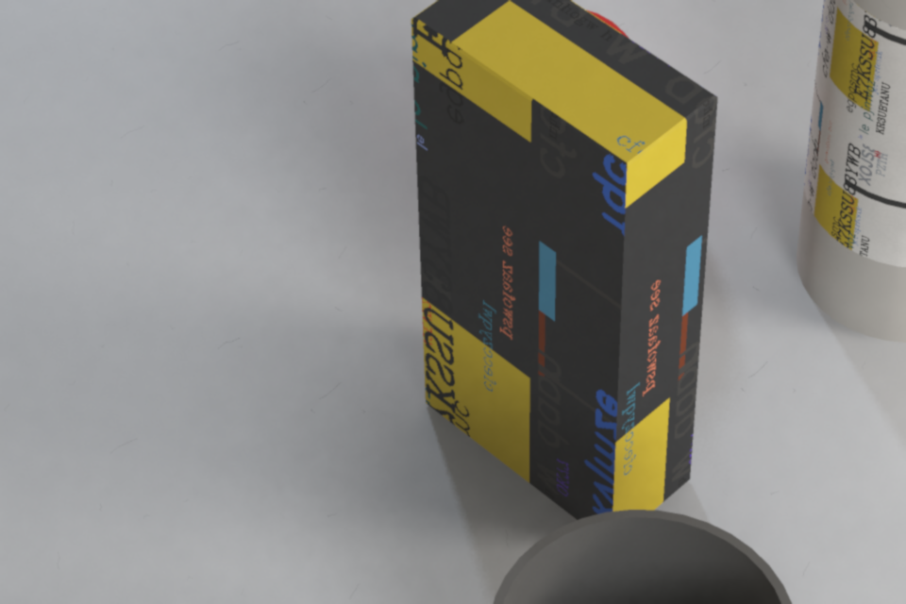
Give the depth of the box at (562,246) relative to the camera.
90.6 cm
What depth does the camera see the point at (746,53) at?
114.6 cm
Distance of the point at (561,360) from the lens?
94.7 cm
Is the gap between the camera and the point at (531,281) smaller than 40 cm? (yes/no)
no
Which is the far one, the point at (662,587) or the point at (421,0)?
the point at (421,0)
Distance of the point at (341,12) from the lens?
116.5 cm
